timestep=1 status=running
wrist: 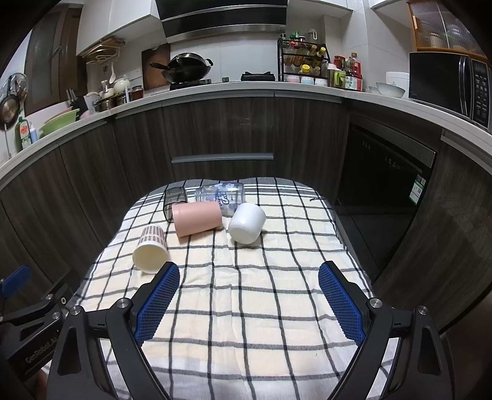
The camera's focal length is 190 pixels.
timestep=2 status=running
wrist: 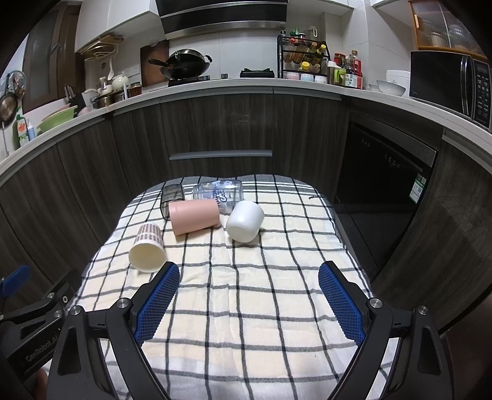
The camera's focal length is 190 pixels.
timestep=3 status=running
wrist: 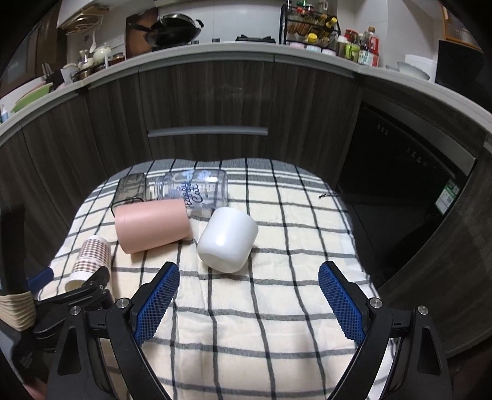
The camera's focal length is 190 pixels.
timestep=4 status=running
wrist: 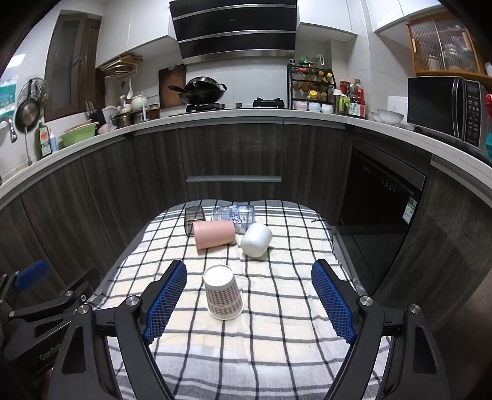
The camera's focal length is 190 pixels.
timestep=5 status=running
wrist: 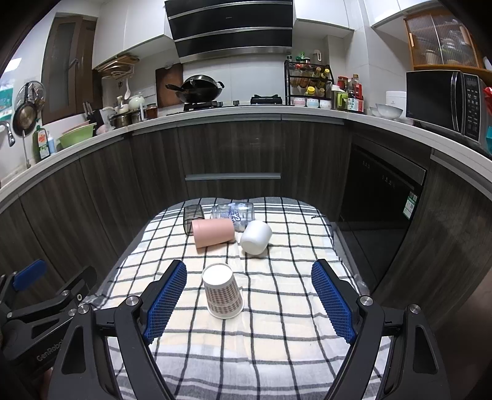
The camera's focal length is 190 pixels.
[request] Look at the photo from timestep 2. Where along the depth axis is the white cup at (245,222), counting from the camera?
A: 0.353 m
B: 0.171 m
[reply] A
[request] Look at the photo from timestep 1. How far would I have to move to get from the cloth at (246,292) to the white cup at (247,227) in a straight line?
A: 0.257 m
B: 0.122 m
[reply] B
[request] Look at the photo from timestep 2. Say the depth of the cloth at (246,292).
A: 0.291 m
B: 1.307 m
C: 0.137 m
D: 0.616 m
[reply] A
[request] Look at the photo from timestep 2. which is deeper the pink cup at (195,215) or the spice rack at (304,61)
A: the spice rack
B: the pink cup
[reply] A
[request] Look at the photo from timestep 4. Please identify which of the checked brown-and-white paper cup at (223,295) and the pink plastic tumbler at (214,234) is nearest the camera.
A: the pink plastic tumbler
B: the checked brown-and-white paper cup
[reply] B
